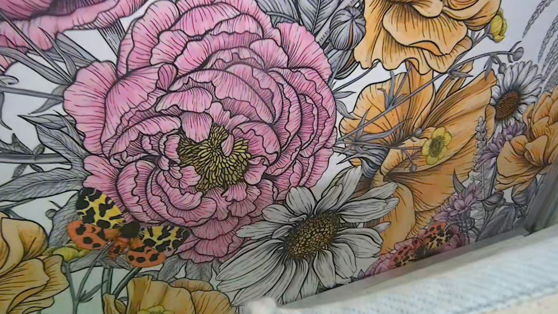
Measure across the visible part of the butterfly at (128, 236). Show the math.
Actual size ≈ 13.6 cm
Opposite edges: (77, 213), (170, 255)
Size in the image = √((170 - 77)² + (255 - 213)²) = 102 px
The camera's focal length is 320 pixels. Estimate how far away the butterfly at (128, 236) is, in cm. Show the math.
Depth = focal length × actual size / size in the image = 320 × 13.6 / 102 = 42.7 cm
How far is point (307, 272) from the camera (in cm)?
58.5
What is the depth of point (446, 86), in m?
0.490
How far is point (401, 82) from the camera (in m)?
0.463
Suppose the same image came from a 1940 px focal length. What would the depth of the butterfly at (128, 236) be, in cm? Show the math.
Depth = focal length × actual size / size in the image = 1940 × 13.6 / 102 = 258.7 cm
